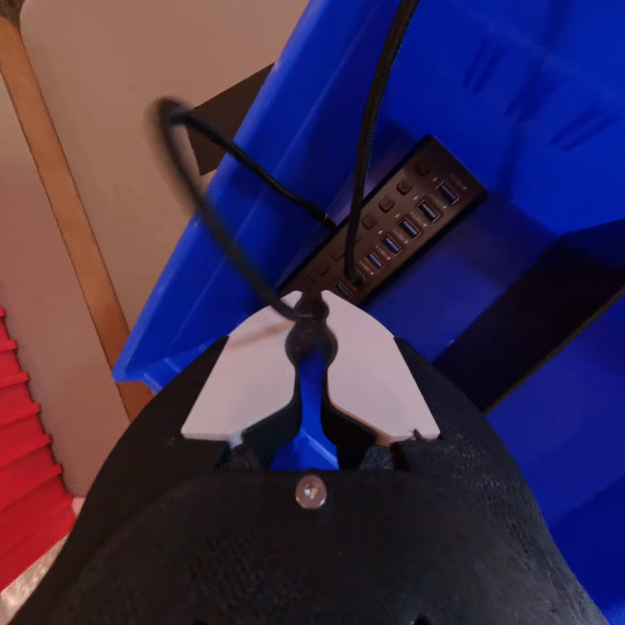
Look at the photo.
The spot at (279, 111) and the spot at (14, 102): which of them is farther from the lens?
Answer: The spot at (14, 102).
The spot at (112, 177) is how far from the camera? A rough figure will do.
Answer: About 23 cm.
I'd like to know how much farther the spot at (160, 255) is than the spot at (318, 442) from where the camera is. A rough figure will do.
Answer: About 7 cm.
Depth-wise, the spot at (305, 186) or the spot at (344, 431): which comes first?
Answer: The spot at (344, 431).
